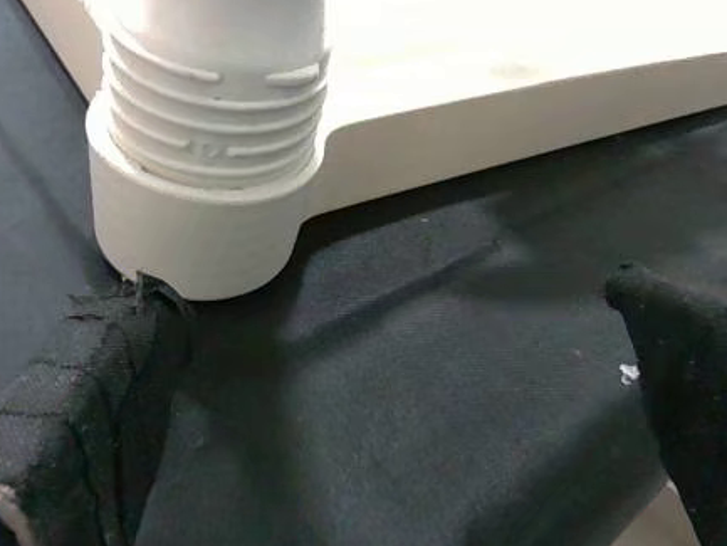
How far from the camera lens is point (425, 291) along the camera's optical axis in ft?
0.661

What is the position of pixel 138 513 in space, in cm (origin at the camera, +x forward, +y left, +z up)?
(8.4, 2.7, -2.9)

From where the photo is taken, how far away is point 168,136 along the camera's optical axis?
0.139 meters

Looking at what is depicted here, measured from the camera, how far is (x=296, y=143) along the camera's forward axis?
153 millimetres

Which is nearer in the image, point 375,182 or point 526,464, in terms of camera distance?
point 526,464

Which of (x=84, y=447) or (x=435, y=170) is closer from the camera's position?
(x=84, y=447)

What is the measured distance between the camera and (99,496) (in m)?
0.072

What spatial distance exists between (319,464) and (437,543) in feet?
0.097

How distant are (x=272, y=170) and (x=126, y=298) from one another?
69mm

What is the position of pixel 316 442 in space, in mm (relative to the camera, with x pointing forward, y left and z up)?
(156, 11, -38)

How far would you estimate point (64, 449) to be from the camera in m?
0.065

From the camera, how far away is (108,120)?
0.494ft

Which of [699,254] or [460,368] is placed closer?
[460,368]

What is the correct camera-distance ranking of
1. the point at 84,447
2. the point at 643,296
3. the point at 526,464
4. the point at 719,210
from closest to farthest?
the point at 84,447 → the point at 643,296 → the point at 526,464 → the point at 719,210

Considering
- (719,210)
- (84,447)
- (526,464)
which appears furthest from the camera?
(719,210)

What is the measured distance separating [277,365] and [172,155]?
5.7 centimetres

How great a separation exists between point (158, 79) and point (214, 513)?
8.6 cm

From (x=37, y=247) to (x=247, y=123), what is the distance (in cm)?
7.2

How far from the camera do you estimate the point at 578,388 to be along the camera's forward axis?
0.617 ft

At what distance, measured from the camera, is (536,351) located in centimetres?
19.4

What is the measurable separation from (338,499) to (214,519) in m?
0.026

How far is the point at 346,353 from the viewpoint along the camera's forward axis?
0.177m

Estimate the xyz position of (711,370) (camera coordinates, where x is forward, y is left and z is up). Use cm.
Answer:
(8.1, -4.1, -1.1)
